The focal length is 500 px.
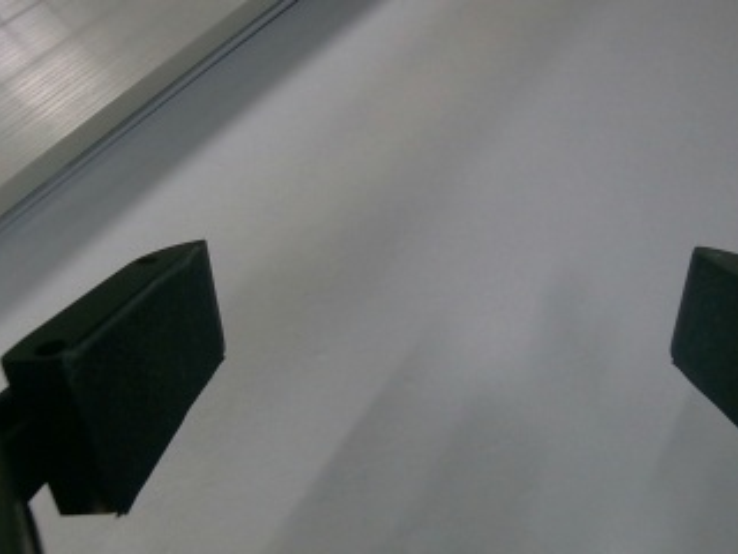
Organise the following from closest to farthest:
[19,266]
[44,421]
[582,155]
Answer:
1. [44,421]
2. [582,155]
3. [19,266]

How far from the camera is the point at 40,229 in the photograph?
0.207 m

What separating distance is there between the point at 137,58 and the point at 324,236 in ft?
0.441

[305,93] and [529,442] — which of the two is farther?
[305,93]

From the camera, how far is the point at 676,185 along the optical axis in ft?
0.514

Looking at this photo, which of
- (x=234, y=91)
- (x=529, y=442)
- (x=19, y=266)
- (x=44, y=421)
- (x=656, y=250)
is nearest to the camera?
(x=44, y=421)

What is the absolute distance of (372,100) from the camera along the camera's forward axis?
0.684 ft

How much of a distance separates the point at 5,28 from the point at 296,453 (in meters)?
0.279

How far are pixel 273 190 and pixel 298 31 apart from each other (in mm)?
102

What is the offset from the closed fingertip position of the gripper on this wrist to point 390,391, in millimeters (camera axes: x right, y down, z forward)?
(-13, 30, 31)

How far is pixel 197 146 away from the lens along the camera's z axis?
0.704ft

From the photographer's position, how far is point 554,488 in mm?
118

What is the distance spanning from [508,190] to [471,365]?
6.6 centimetres

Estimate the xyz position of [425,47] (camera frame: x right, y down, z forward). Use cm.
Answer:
(2.5, -10.2, 22.1)

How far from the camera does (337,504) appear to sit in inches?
5.03

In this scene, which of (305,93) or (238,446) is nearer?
(238,446)

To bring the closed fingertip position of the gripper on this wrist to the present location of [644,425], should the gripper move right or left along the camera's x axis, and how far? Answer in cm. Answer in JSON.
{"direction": "right", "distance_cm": 5.0}

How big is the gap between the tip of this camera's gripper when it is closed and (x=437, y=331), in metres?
0.040

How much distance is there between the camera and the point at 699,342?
3.14 inches

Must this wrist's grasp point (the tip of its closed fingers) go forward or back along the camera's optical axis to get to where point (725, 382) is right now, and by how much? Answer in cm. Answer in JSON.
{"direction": "back", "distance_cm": 3.5}

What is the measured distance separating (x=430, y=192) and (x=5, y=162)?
16.9 cm

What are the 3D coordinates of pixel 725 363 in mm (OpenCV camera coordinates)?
(57, 14, 75)

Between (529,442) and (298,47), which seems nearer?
(529,442)

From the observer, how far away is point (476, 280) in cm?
15.4

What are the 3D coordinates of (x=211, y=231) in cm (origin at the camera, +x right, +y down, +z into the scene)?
(-5.7, -1.6, 18.7)

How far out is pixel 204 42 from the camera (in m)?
0.234

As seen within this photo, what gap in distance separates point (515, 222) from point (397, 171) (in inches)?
1.91
